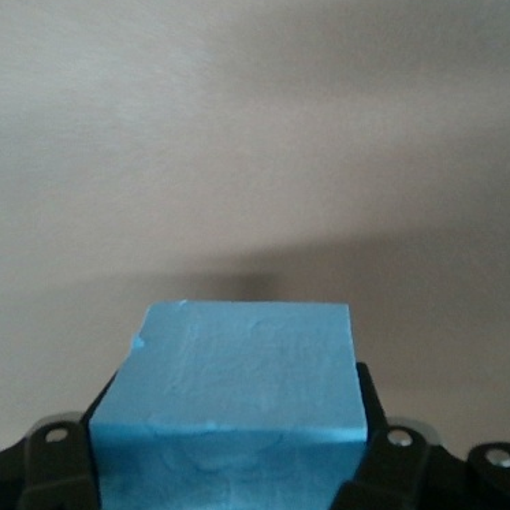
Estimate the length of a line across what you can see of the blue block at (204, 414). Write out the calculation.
Physical span ≈ 6.0 cm
Opposite edges: (93, 414), (364, 414)
Span in pixels = 364 − 93 = 271 px
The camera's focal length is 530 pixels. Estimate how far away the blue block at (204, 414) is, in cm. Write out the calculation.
Distance = focal length × physical span / span in pixels = 530 × 6.0 / 271 = 11.7 cm
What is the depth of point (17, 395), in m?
0.220
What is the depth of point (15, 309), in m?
0.209
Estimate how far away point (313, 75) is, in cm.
17.9
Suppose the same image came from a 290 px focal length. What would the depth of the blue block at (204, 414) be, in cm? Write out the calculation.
Distance = focal length × physical span / span in pixels = 290 × 6.0 / 271 = 6.4 cm
